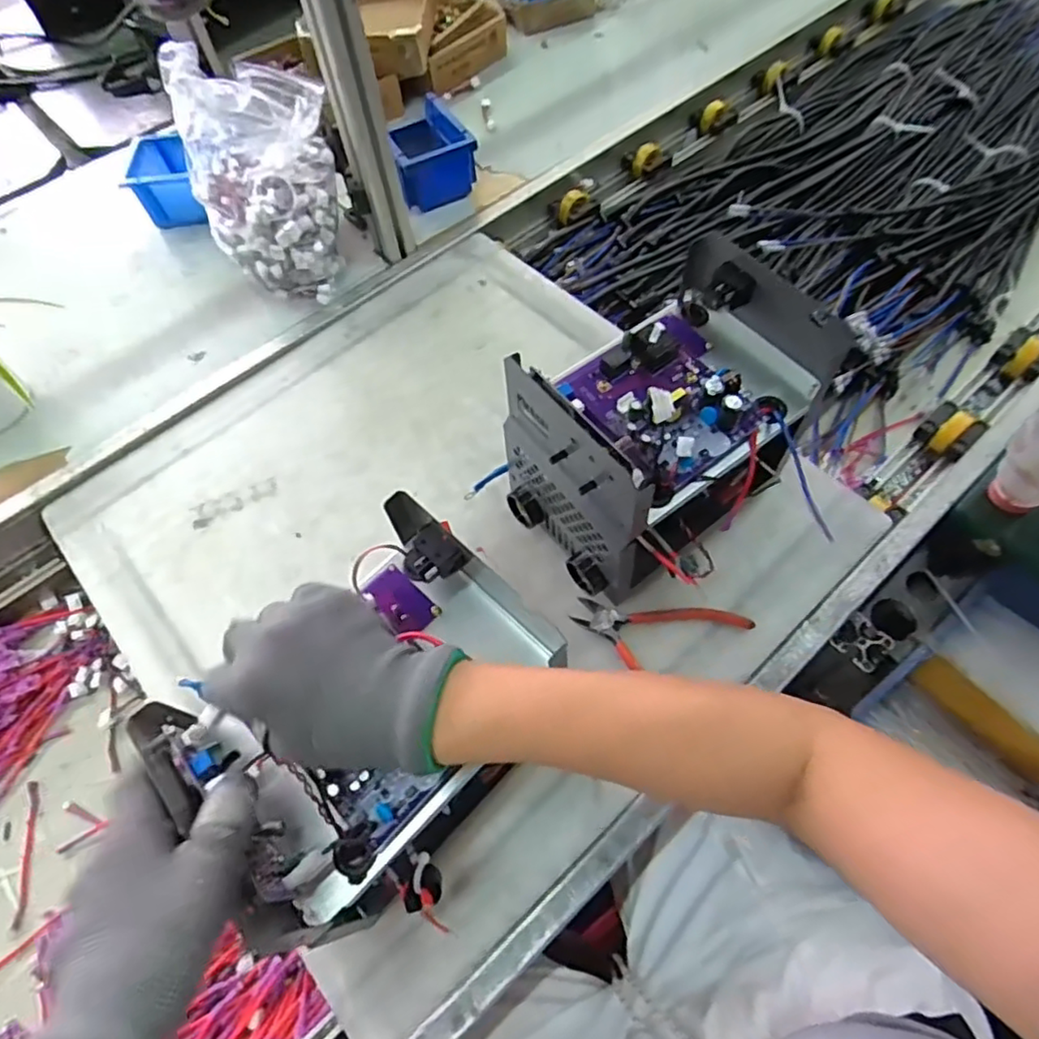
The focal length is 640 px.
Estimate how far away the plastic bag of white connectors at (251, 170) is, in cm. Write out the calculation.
Endpoints: (166, 42), (323, 301)
Real size ≈ 34.3 cm
Size in the image = √((323 − 166)² + (301 − 42)²) = 303 px
Depth = focal length × real size ÷ size in the image = 640 × 34.3 ÷ 303 = 72.4 cm
